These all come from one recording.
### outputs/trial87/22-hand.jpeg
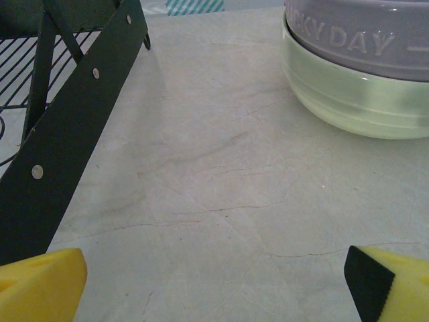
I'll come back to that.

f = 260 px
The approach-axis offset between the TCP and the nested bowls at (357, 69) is 0.08 meters.
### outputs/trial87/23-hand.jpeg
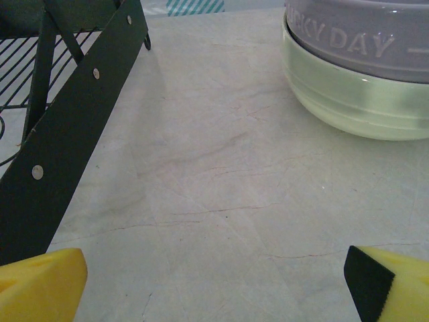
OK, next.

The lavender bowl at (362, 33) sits 0.13 meters from the camera.
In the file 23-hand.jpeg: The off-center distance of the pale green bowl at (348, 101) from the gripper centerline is 0.08 meters to the right.
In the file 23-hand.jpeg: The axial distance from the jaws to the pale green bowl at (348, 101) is 0.09 meters.
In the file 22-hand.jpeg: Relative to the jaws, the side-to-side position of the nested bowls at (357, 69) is 0.08 meters to the right.
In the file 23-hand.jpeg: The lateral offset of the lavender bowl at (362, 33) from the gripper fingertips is 0.07 meters to the right.
